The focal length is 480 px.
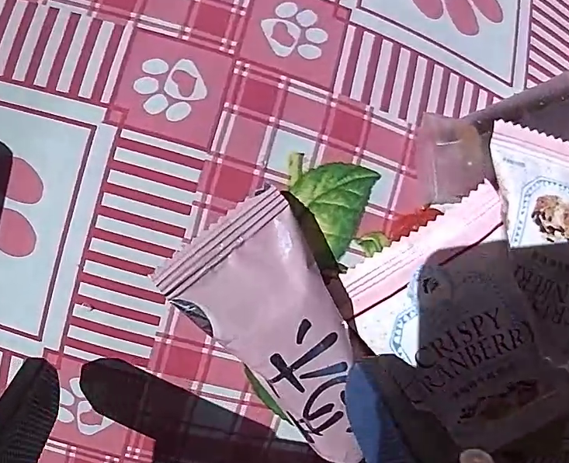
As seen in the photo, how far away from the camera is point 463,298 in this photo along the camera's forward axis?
126mm

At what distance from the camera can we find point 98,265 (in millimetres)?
123

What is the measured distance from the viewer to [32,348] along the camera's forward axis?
11.9cm

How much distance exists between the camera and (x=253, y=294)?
0.12 metres

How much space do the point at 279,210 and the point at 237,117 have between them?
3.0 centimetres

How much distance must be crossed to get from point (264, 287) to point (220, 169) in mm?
35

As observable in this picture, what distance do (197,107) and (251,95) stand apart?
0.051 feet

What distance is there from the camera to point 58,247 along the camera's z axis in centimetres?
12.0

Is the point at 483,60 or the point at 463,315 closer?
the point at 463,315

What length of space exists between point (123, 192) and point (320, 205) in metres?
0.06

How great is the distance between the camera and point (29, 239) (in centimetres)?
11.7

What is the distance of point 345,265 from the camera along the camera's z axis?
0.14m

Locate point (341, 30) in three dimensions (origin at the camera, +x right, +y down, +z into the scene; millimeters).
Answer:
(19, -60, 136)

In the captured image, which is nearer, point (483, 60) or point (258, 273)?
point (258, 273)

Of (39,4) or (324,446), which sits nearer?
(39,4)

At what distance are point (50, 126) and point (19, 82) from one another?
16 millimetres

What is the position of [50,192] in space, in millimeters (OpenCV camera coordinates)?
(-63, -11, 118)

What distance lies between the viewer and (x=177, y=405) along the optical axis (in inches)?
5.18

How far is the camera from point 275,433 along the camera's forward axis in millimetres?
141

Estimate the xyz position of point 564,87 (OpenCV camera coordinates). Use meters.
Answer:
(0.105, -0.052, 0.148)

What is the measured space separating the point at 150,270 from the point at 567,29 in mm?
186
